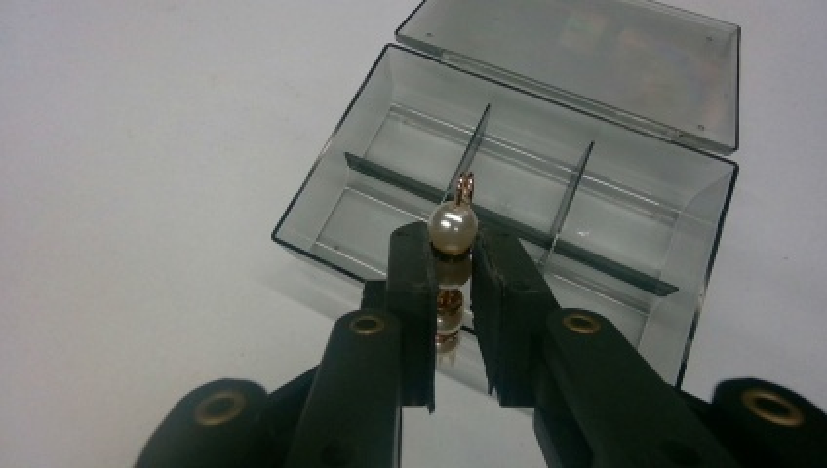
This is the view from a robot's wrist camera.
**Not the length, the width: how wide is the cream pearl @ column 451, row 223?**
Maybe 1.2 centimetres.

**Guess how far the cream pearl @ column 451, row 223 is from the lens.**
Its depth is about 10.0 centimetres.

